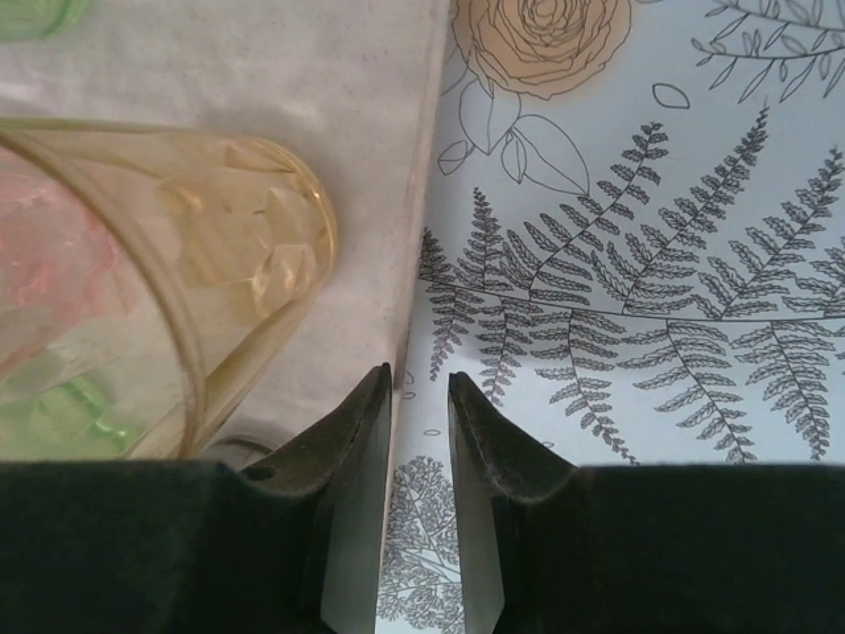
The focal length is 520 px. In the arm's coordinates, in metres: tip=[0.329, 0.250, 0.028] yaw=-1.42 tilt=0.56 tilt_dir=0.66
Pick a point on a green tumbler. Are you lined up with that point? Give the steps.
Green tumbler: at (28, 23)
Spot straight below the gripper: (432, 360)
Gap right in the image ≈ -0.121 m
Gap up in the image ≈ 0.094 m
Image right, in the arm's axes = (cos(yaw), sin(yaw)) = (cos(-1.42), sin(-1.42)) = (0.150, -0.989)
Image up, in the arm's axes = (-sin(yaw), cos(yaw)) = (0.989, 0.150)
Move = gap right × image right + gap up × image up = -0.121 × (0.150, -0.989) + 0.094 × (0.989, 0.150) = (0.075, 0.134) m
Target = tip + move = (0.329, 0.250) + (0.075, 0.134) = (0.404, 0.384) m
Length of the move = √(0.075² + 0.134²) = 0.154 m
Lined up (within 0.02 m)? 0.154 ≥ 0.02, so no
